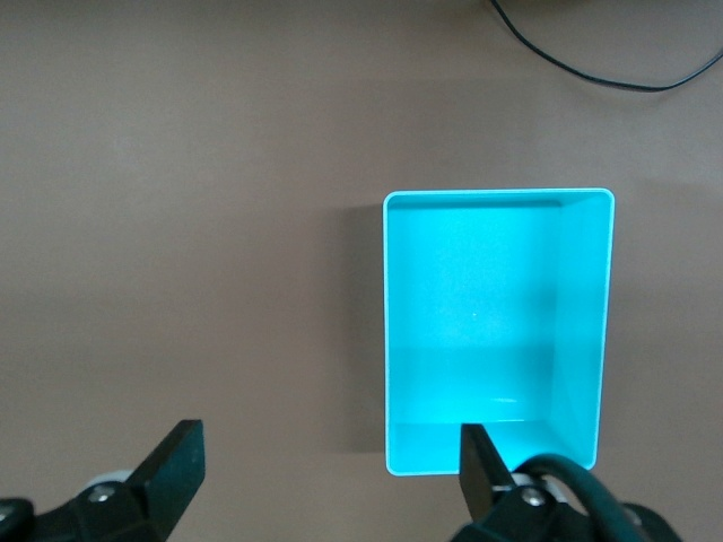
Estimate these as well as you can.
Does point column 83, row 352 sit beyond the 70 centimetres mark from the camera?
No
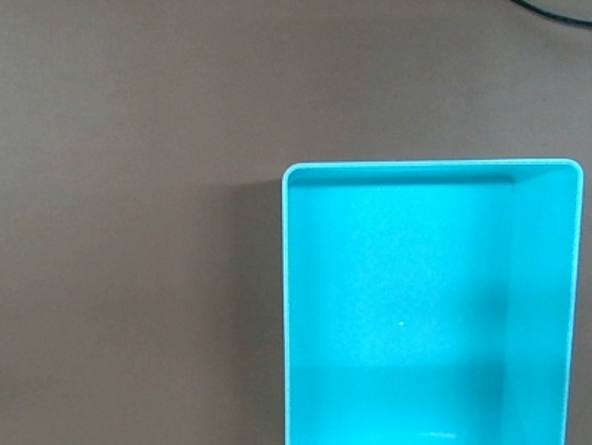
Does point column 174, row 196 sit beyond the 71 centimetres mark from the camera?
No
